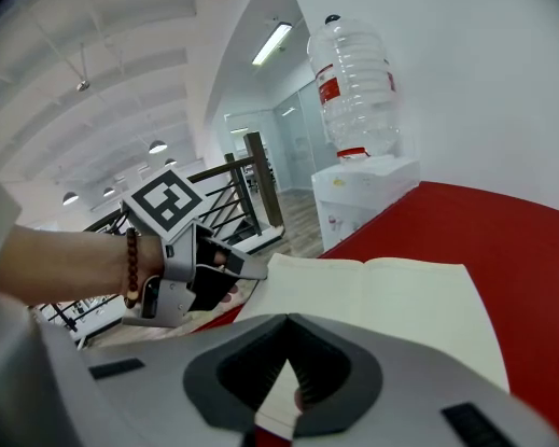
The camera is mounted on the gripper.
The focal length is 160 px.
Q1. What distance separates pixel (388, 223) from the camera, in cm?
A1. 29.8 centimetres

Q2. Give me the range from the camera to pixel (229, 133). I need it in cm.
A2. 366.2 centimetres

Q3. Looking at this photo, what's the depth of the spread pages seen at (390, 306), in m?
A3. 0.137 metres

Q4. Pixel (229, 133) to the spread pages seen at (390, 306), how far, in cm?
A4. 441.7 centimetres

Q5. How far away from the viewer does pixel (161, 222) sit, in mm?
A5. 129 millimetres

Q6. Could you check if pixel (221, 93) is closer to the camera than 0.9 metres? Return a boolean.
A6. false

